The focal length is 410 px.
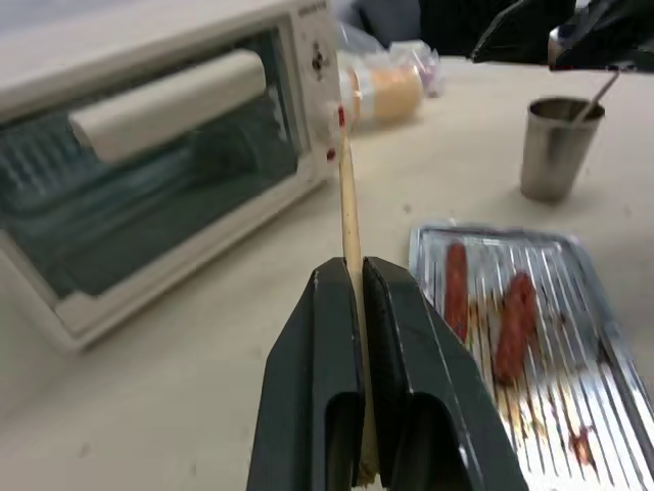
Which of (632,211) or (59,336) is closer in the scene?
(59,336)

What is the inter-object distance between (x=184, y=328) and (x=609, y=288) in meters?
0.317

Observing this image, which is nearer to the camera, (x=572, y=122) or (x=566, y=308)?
(x=566, y=308)

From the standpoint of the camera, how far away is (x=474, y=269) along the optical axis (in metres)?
0.315

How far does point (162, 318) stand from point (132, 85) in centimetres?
17.9

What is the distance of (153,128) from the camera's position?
22.3 cm

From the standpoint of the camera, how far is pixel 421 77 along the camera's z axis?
1.728 ft

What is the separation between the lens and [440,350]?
0.216 feet

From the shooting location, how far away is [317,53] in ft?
1.092

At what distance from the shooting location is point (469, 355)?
0.217 ft

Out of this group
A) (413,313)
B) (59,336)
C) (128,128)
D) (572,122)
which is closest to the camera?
(413,313)

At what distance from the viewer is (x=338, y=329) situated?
0.223 feet

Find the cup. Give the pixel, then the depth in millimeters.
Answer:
[551,148], 358 millimeters

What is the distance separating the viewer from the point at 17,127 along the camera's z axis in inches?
8.30

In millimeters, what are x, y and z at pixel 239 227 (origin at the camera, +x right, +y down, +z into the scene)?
(-73, -16, 346)

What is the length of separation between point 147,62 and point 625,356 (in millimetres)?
336

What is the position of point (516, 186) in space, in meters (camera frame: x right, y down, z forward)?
(0.193, -0.060, 0.403)

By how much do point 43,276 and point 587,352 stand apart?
13.45 inches
